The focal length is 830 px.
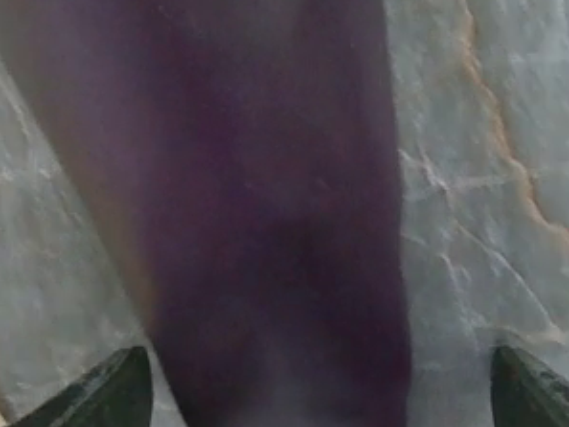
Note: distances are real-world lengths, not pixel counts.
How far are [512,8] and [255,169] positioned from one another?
45 millimetres

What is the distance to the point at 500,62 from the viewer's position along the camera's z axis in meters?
0.127

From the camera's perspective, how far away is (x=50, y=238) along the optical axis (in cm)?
16.0

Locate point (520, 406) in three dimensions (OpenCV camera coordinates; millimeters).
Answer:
(36, 30, 124)

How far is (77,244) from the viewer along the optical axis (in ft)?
0.522

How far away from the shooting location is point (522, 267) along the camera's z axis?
13.9cm

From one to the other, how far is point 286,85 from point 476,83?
3.2cm

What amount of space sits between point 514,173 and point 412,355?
4.0 cm

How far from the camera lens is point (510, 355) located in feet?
0.440

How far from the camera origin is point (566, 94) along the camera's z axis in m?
0.126

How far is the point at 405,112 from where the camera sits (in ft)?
0.436

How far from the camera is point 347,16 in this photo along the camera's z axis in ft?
0.381

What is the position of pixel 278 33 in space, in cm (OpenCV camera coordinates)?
(-0.1, -2.4, 11.3)

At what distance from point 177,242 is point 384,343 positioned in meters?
0.040

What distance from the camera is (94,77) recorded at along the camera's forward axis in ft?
0.387

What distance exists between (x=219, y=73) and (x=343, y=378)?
53 millimetres

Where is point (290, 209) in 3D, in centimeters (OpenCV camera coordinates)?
(0.1, 0.0, 12.2)
